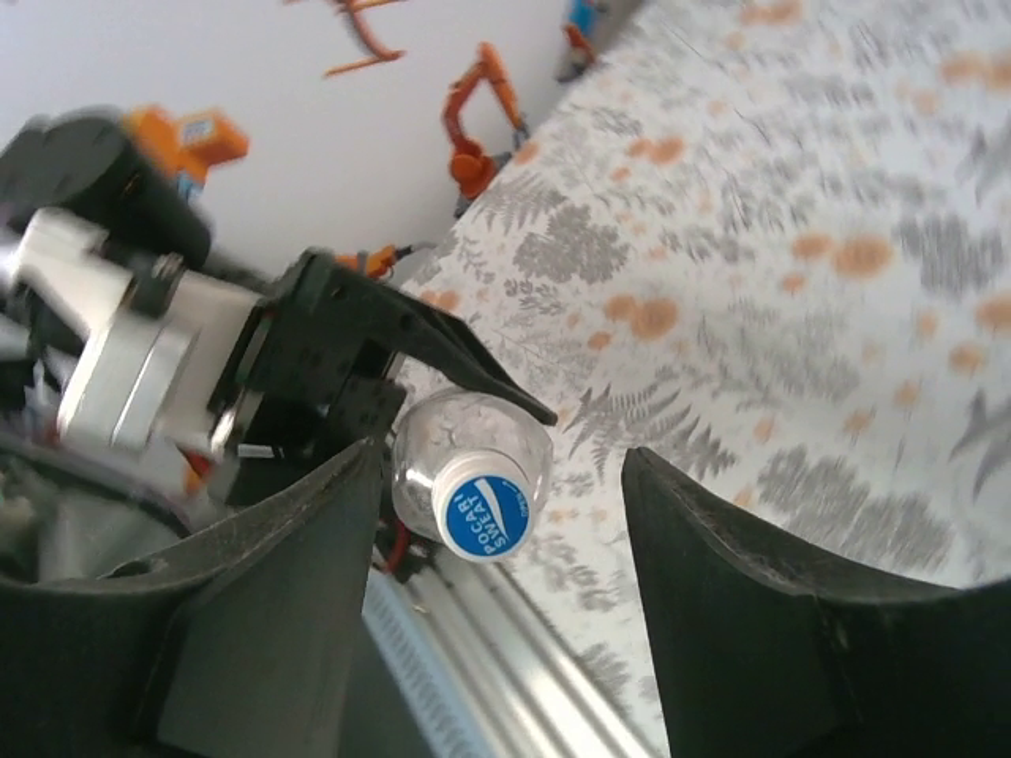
Measure the width of the white bottle cap from the image.
Options: 8.1 cm | 4.8 cm | 2.8 cm | 13.6 cm
-> 2.8 cm
